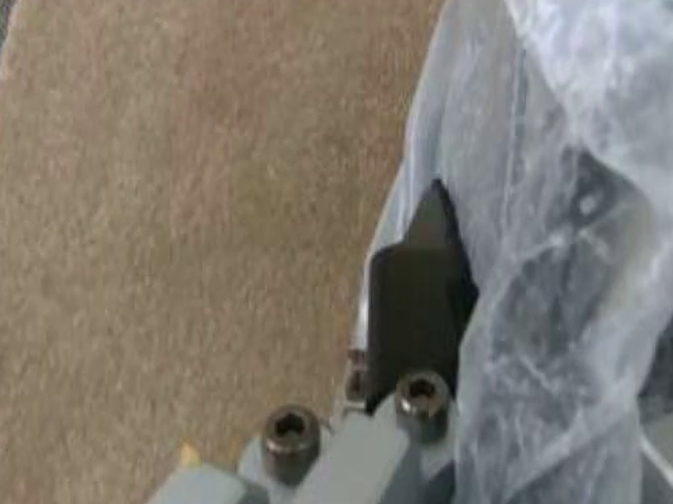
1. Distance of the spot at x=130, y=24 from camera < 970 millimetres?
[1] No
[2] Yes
2
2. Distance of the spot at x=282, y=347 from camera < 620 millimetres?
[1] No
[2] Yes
2
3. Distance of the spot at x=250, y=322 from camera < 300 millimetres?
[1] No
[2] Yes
1
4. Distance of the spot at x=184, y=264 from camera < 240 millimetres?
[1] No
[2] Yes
1
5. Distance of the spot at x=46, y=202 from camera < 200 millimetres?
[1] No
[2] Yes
1
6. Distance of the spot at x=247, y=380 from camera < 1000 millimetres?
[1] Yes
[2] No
1
